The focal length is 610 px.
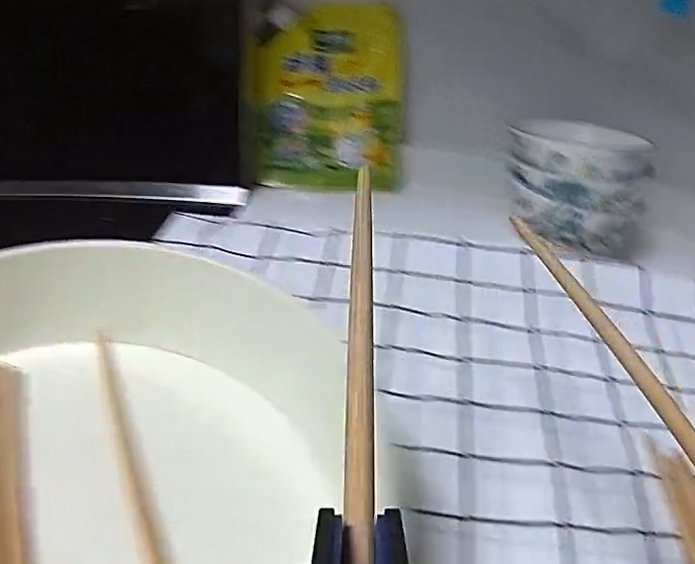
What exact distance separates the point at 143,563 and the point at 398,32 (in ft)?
1.55

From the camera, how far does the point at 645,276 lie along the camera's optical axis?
1.374 feet

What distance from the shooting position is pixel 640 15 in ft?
1.54

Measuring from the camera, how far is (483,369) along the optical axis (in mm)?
348

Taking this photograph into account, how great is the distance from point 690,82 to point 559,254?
0.24 meters

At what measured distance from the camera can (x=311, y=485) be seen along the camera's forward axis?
0.24 metres

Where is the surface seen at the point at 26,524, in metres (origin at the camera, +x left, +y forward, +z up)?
(0.132, 0.207, -0.094)

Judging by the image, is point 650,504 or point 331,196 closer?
point 650,504

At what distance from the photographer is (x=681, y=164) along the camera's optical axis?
529 mm

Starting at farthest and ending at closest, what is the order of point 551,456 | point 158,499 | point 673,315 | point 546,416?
point 673,315
point 546,416
point 551,456
point 158,499

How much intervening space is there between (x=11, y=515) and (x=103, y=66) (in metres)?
0.41

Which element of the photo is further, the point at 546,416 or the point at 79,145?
the point at 79,145

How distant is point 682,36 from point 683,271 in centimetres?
22.2

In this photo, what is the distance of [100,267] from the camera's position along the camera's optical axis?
291mm

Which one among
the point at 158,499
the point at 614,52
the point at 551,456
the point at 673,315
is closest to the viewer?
the point at 158,499

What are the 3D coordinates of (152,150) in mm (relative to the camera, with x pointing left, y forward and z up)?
(174, 522, 122)

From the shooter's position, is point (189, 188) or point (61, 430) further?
point (189, 188)

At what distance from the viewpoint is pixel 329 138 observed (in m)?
0.54

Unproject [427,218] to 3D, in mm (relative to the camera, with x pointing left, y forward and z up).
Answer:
(-68, 521, 56)

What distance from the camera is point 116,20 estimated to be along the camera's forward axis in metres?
0.46

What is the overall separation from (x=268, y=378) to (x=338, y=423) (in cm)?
5.5

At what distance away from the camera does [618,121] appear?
0.52m

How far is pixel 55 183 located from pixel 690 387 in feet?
1.88
